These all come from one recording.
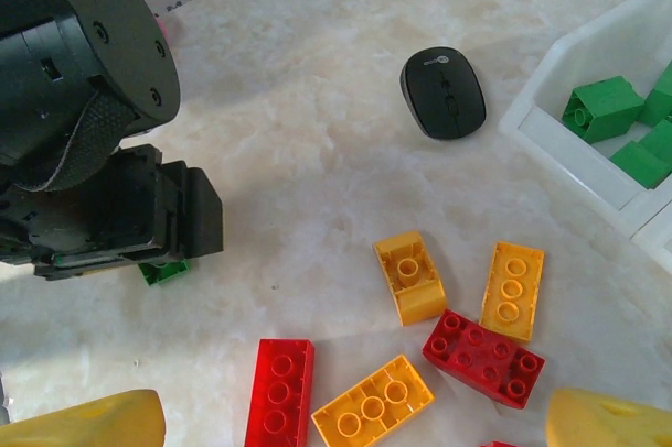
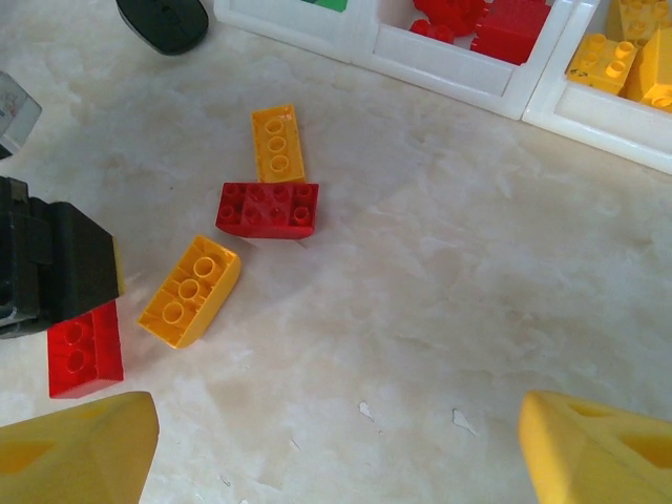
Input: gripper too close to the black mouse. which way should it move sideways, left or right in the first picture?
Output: left
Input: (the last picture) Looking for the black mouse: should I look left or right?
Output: left
